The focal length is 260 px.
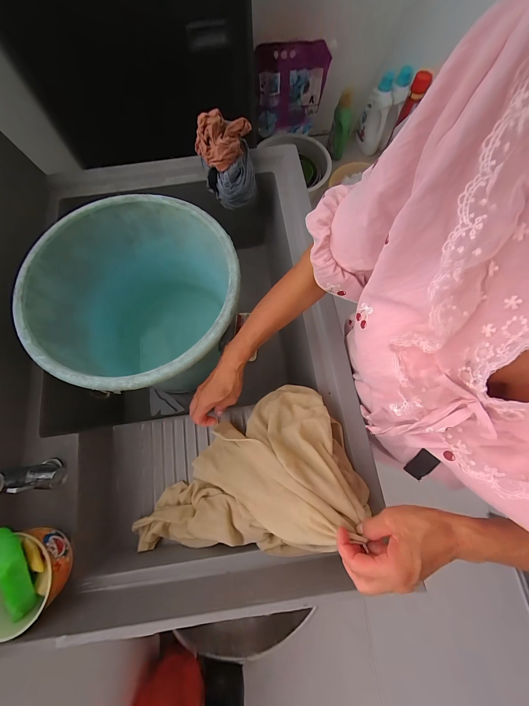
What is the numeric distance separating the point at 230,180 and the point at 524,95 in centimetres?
48.1

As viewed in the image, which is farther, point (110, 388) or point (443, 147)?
point (110, 388)

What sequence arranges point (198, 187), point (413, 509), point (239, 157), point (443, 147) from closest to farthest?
point (443, 147) < point (413, 509) < point (239, 157) < point (198, 187)

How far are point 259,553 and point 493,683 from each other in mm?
1579

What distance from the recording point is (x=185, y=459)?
1.542ft

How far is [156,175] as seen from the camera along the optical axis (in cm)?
55.2

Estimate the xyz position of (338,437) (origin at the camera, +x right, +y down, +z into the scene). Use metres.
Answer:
(0.117, 0.133, 0.413)

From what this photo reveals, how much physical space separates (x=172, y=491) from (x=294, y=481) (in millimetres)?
229

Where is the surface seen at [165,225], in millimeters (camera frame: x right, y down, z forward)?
(-184, -238, 488)

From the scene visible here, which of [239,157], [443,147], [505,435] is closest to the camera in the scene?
[443,147]

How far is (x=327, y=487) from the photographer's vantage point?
33.1 centimetres

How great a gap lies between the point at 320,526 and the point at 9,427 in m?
0.487

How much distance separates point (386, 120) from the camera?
115.6 cm

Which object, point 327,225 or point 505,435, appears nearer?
point 505,435

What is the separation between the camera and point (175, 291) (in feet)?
2.152

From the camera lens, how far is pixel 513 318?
0.178 meters

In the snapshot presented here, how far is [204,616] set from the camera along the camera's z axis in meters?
0.311

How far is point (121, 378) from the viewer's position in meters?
0.358

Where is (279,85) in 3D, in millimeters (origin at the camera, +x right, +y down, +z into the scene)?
(52, -968, 948)

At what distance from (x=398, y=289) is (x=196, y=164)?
0.541m

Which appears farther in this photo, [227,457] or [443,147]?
[227,457]

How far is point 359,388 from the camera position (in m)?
0.427

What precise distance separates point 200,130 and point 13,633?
787 mm
